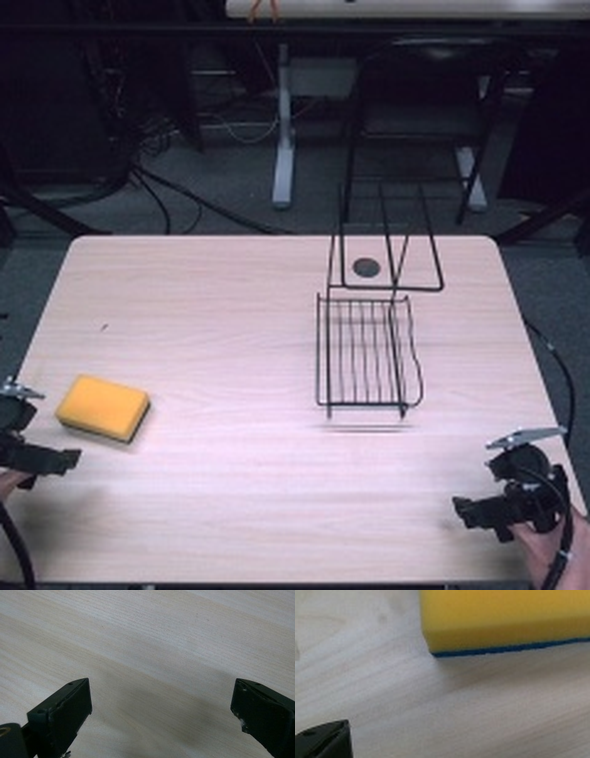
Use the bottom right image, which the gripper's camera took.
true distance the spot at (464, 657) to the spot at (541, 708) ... 4.1 cm
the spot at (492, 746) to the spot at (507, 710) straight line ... 1.7 cm
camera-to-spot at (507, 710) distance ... 14.4 cm
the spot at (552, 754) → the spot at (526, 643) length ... 4.9 cm
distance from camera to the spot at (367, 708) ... 15.3 cm
